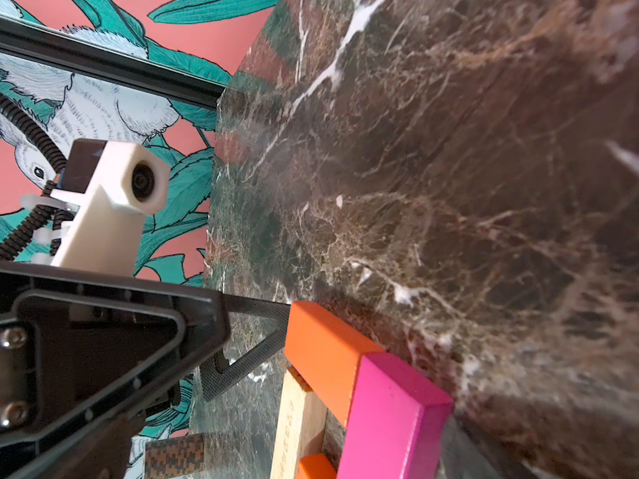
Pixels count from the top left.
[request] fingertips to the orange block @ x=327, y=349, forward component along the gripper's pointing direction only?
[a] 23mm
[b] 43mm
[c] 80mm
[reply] [b] 43mm
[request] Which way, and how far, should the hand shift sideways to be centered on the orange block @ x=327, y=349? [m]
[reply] right: 0.018m
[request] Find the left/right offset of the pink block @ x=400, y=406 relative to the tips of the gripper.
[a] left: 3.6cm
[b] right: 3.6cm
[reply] [b] right: 3.6cm
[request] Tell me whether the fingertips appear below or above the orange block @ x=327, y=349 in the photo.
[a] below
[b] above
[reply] [a] below
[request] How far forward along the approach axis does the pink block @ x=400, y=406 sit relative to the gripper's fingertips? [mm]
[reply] 6mm
